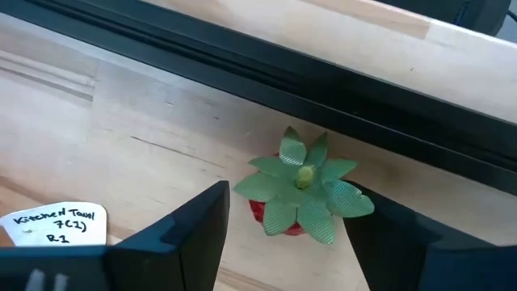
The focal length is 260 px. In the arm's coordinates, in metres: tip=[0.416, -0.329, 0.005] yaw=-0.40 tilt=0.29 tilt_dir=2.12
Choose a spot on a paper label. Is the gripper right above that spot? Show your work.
Paper label: pixel (56, 222)
Going straight down, the gripper lands at: (289, 191)
Gap right in the image ≈ -0.126 m
Gap up in the image ≈ -0.028 m
Image right, in the arm's axes = (cos(yaw), sin(yaw)) = (cos(-0.40), sin(-0.40)) = (0.921, -0.389)
Image up, in the arm's axes = (-sin(yaw), cos(yaw)) = (0.389, 0.921)
Move = gap right × image right + gap up × image up = -0.126 × (0.921, -0.389) + (-0.028) × (0.389, 0.921) = (-0.127, 0.023) m
New position = tip + move = (0.416, -0.329) + (-0.127, 0.023) = (0.289, -0.306) m
Length of the move = √((-0.127)² + 0.023²) = 0.129 m
Lined up (within 0.02 m)? 0.129 ≥ 0.02, so no
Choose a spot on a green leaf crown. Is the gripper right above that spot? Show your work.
Green leaf crown: pixel (299, 194)
Going straight down, the gripper lands at: (289, 191)
Gap right in the image ≈ 0.006 m
Gap up in the image ≈ 0.008 m
Image right, in the arm's axes = (cos(yaw), sin(yaw)) = (cos(-0.40), sin(-0.40)) = (0.921, -0.389)
Image up, in the arm's axes = (-sin(yaw), cos(yaw)) = (0.389, 0.921)
Move = gap right × image right + gap up × image up = 0.006 × (0.921, -0.389) + 0.008 × (0.389, 0.921) = (0.009, 0.005) m
New position = tip + move = (0.416, -0.329) + (0.009, 0.005) = (0.425, -0.324) m
Length of the move = √(0.009² + 0.005²) = 0.010 m
Lined up (within 0.02 m)? 0.010 < 0.02, so yes
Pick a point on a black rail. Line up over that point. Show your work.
Black rail: pixel (324, 89)
Going straight down, the gripper lands at: (289, 191)
Gap right in the image ≈ 0.013 m
Gap up in the image ≈ 0.041 m
Image right, in the arm's axes = (cos(yaw), sin(yaw)) = (cos(-0.40), sin(-0.40)) = (0.921, -0.389)
Image up, in the arm's axes = (-sin(yaw), cos(yaw)) = (0.389, 0.921)
Move = gap right × image right + gap up × image up = 0.013 × (0.921, -0.389) + 0.041 × (0.389, 0.921) = (0.028, 0.033) m
New position = tip + move = (0.416, -0.329) + (0.028, 0.033) = (0.444, -0.296) m
Length of the move = √(0.028² + 0.033²) = 0.043 m
Lined up already (within 0.02 m)? 0.043 ≥ 0.02, so no
